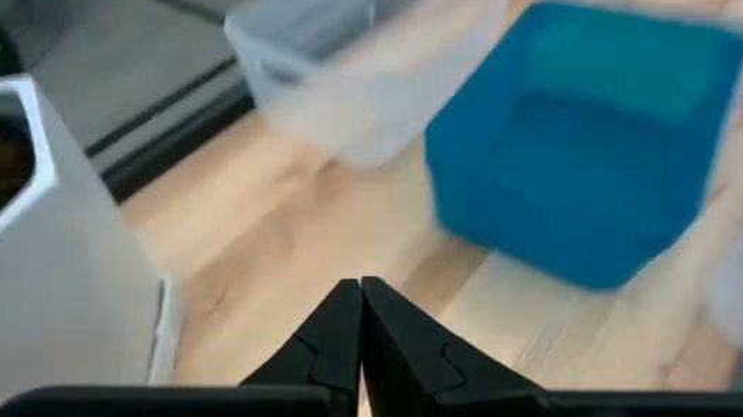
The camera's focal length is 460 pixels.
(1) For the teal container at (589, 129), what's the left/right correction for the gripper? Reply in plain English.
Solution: That's 181 mm to the right.
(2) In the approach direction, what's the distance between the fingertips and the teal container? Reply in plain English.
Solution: Around 235 mm forward.
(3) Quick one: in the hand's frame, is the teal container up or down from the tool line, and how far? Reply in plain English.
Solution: Approximately 4 mm up.
